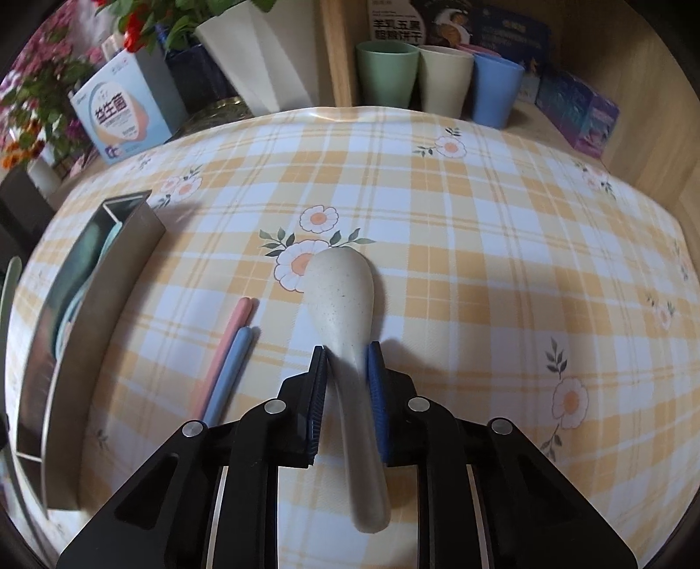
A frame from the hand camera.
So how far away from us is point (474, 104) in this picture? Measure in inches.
10.5
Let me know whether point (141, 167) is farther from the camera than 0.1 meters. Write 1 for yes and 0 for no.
1
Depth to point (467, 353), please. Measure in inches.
4.9
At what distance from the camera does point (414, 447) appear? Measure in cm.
6.3
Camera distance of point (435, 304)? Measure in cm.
13.9
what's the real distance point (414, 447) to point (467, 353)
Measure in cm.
7.5
